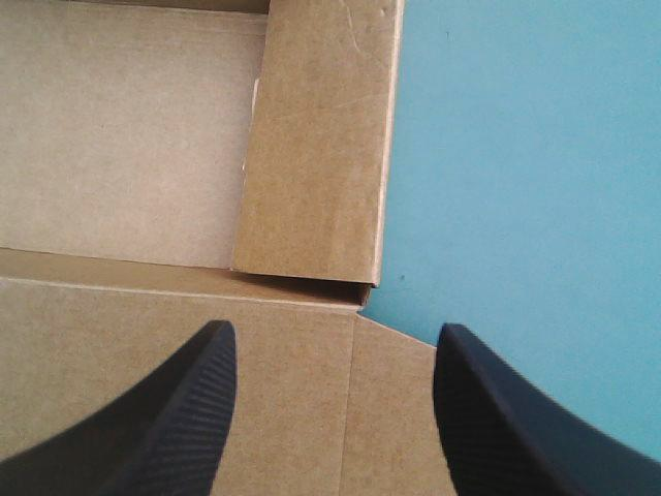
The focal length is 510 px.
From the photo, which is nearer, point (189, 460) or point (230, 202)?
point (189, 460)

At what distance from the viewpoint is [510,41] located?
34.7 centimetres

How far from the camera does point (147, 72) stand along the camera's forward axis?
0.349 meters

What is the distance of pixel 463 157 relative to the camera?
337mm

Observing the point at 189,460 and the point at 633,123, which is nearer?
the point at 189,460

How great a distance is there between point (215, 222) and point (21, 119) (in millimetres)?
150

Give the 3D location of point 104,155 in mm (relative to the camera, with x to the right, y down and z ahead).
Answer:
(-149, -45, 340)

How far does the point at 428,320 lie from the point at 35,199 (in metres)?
0.265

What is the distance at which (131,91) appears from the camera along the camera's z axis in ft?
1.138

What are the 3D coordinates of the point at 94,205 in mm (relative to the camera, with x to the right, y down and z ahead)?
(-153, -12, 335)

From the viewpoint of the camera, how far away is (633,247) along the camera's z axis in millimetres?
326

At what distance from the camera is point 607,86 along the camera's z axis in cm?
34.2

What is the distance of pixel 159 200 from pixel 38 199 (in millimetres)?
78

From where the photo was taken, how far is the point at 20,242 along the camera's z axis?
0.332 metres

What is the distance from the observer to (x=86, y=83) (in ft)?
1.142

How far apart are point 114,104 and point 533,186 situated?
0.283m
